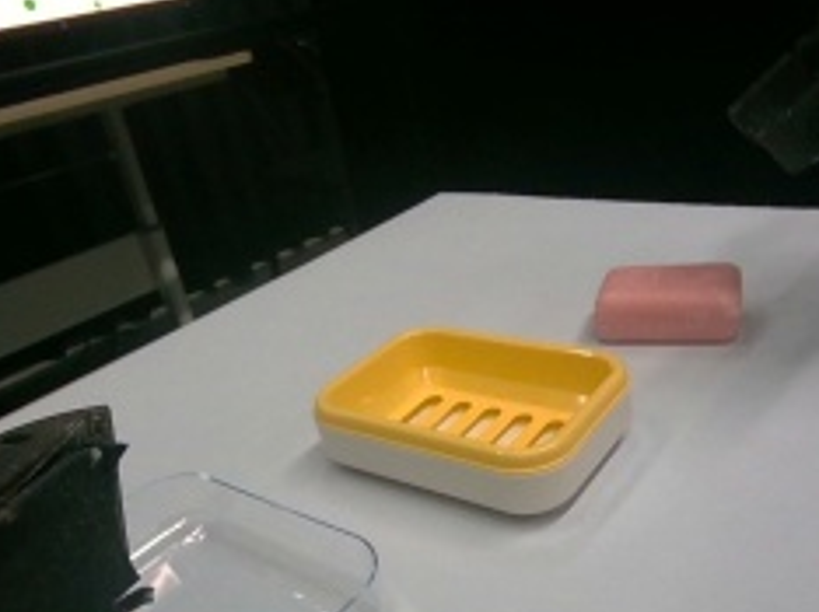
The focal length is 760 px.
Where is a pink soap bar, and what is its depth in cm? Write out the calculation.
Pixel: (666, 302)
Edges: (596, 302), (740, 302)
Size in the image = 740 - 596 = 144 px
Real size ≈ 7.4 cm
Distance from the camera = focal length · real size / size in the image = 760 · 7.4 / 144 = 39.1 cm
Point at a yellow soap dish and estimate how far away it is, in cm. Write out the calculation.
Pixel: (481, 417)
Edges: (320, 399), (618, 439)
Size in the image = √((618 - 320)² + (439 - 399)²) = 301 px
Real size ≈ 13.7 cm
Distance from the camera = focal length · real size / size in the image = 760 · 13.7 / 301 = 34.6 cm
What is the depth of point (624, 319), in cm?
42.1
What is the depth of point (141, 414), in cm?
45.4
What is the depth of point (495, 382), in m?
0.383
